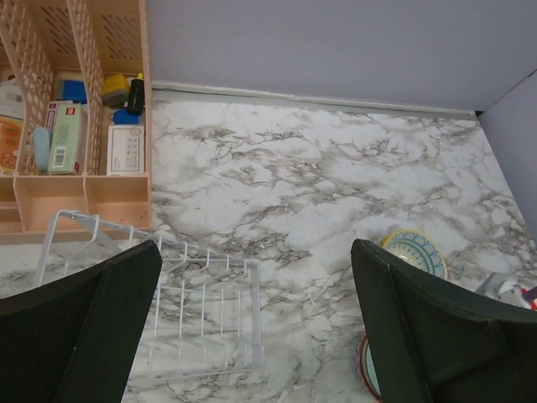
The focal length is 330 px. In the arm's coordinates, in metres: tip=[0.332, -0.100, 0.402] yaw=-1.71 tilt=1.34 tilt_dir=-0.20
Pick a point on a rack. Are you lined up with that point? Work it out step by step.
Rack: pixel (202, 331)
Going straight down, the gripper lands at: (197, 331)
Gap right in the picture ~ 0.007 m
Gap up in the picture ~ 0.000 m
Picture right, in the arm's axes = (cos(yaw), sin(yaw)) = (cos(-1.71), sin(-1.71)) = (-0.139, -0.990)
Picture up, in the arm's axes = (-sin(yaw), cos(yaw)) = (0.990, -0.139)
Move = gap right * picture right + gap up * picture up = 0.007 * (-0.139, -0.990) + 0.000 * (0.990, -0.139) = (-0.001, -0.007) m
Target = tip + move = (0.332, -0.100) + (-0.001, -0.007) = (0.331, -0.107) m
Length of the move = sqrt((-0.001)**2 + (-0.007)**2) = 0.007 m
Lined up (within 0.02 m)? 0.007 < 0.02, so yes
